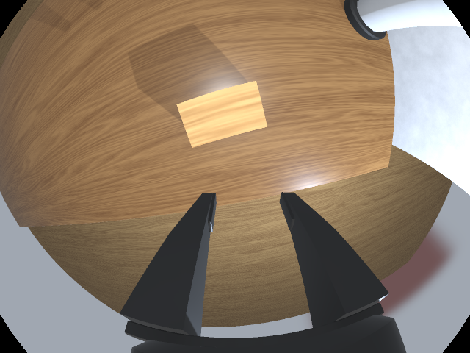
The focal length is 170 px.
Forward distance along the gripper's pointing direction, fingertips to the block located at x=222, y=114? A rough figure will do. Don't use digits. eight centimetres
Robot hand: nearer to the spot at x=100, y=152 or to the spot at x=244, y=88? the spot at x=244, y=88
Tool tip moves 6 centimetres along its heading. Still short of the spot at x=191, y=59 afterwards? yes
I need to line up with the block located at x=222, y=114. How far sideways? A rough figure will do. Don't use digits. two centimetres to the left
How far must the end effector travel sideways and vertically to aim directly at the spot at x=191, y=59? A rough figure will do. Don't use digits. seven centimetres to the left and twelve centimetres up
